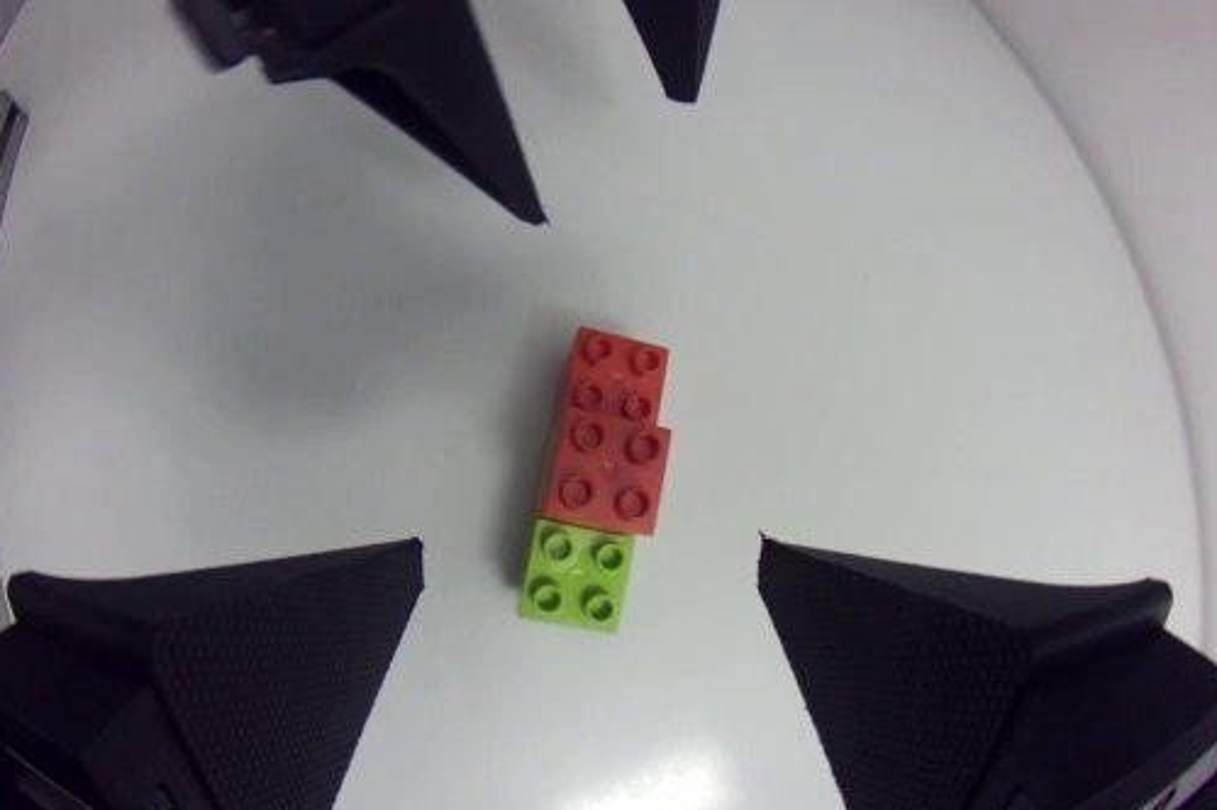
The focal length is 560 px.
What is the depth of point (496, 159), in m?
0.114
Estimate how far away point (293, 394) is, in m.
0.184
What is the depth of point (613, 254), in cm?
21.9
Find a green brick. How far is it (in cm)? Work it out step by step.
Pixel: (579, 557)
Edge pixels: (527, 567), (625, 585)
Span in the image = sqrt((625 - 527)^2 + (585 - 567)^2) = 100 px
Physical span ≈ 3.0 cm
Distance = focal length * physical span / span in the image = 560 * 3.0 / 100 = 16.8 cm
